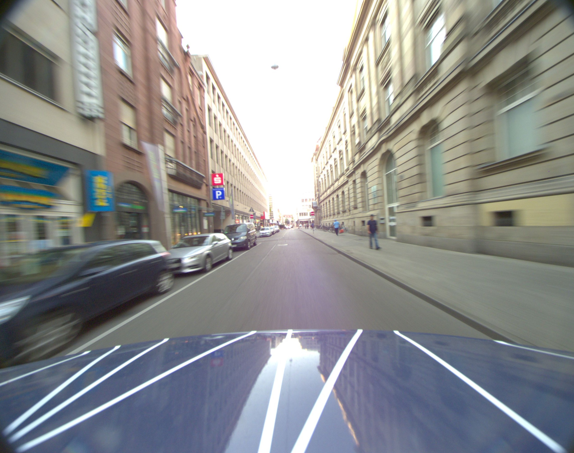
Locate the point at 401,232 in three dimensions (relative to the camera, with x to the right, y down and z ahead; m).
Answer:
(6.53, 0.33, 11.60)

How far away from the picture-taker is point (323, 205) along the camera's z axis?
46657mm

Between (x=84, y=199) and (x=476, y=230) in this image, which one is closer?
(x=476, y=230)

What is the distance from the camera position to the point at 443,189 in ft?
30.5

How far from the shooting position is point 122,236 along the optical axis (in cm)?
1002

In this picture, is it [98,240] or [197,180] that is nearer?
[98,240]

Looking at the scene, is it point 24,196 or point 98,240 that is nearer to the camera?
point 24,196

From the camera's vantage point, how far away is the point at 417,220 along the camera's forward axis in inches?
396

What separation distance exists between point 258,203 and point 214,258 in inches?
1797

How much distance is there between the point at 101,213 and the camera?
8.13 metres

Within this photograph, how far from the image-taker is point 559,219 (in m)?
4.86

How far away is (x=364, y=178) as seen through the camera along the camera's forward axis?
1851cm

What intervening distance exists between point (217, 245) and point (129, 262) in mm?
3769

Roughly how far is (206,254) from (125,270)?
3.41 metres

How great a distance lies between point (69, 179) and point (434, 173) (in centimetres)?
1537

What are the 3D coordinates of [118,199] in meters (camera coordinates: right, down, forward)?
(-8.00, -1.28, 9.97)

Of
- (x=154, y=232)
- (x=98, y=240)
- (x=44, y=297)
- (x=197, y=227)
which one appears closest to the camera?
(x=44, y=297)

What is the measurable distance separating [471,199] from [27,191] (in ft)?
49.3

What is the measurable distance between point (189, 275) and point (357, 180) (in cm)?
1717

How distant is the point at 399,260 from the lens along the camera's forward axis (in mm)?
7596

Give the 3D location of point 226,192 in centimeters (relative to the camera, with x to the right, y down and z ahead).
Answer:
(-750, -419, 2602)

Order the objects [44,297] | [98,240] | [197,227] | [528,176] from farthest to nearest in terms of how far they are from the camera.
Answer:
[197,227]
[98,240]
[528,176]
[44,297]

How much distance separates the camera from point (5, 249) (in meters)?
6.62
